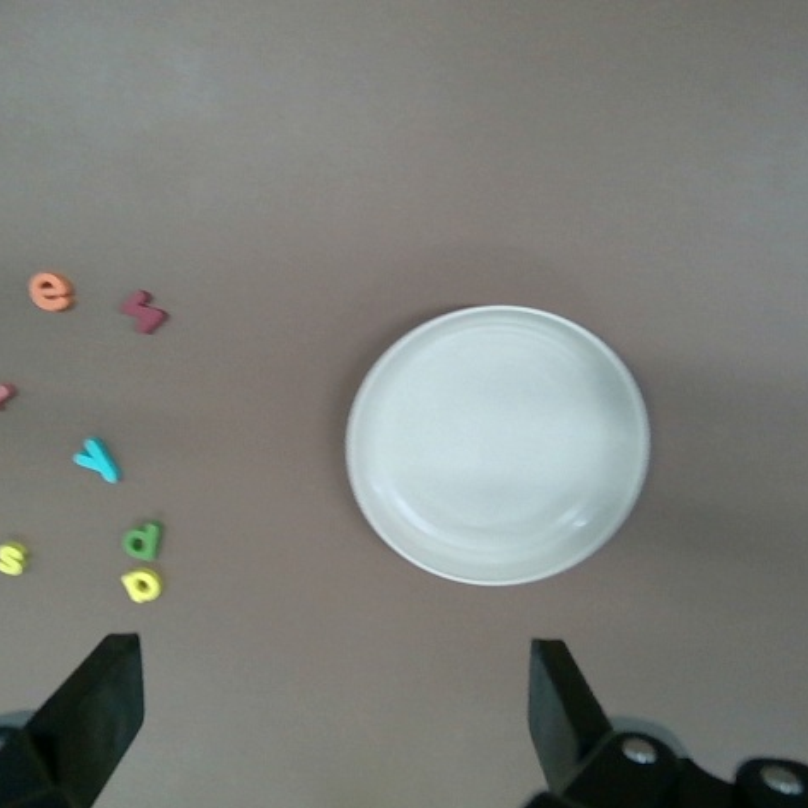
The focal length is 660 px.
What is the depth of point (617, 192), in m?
0.416
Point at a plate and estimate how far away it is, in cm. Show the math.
Pixel: (501, 434)
Edge pixels: (347, 445), (648, 445)
Size in the image = 648 − 347 = 301 px
Physical size ≈ 20.0 cm
Depth = focal length × physical size / size in the image = 660 × 20.0 / 301 = 43.9 cm
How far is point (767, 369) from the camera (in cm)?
43.9
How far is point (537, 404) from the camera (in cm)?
45.3
